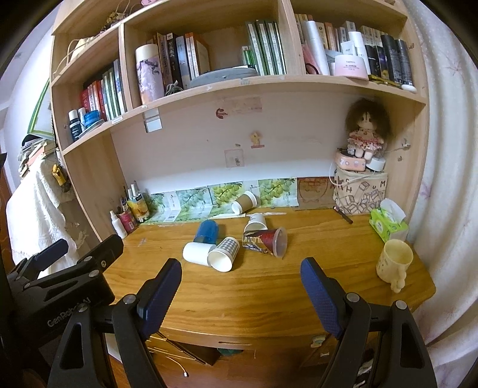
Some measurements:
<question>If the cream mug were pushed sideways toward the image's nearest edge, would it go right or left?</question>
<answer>right</answer>
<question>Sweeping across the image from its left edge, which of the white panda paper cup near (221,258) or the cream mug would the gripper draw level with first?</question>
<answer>the white panda paper cup</answer>
